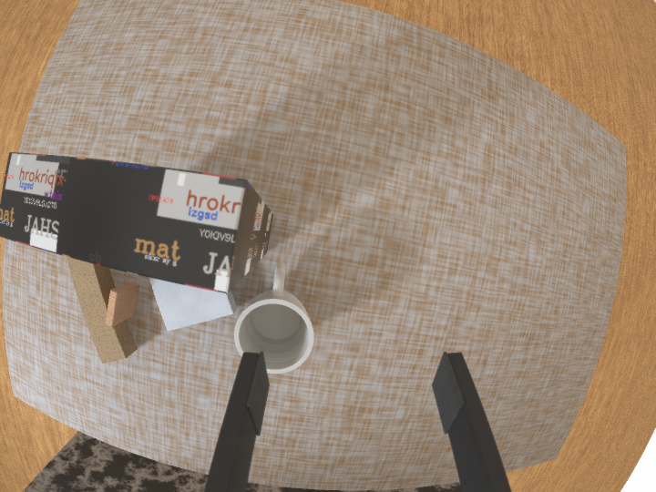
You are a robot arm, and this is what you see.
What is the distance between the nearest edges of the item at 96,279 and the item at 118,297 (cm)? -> 0.6 cm
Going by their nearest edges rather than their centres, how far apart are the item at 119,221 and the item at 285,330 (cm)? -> 1.5 cm
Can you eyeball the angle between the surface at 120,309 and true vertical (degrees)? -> 0 degrees
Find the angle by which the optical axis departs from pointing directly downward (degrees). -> 8 degrees
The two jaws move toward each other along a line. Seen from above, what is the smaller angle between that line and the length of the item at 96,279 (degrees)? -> 73 degrees
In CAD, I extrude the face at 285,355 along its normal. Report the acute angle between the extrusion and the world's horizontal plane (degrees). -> 3 degrees
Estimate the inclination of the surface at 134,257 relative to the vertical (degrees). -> 90 degrees
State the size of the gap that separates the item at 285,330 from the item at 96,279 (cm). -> 15.3 cm
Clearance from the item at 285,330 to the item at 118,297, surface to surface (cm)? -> 13.5 cm
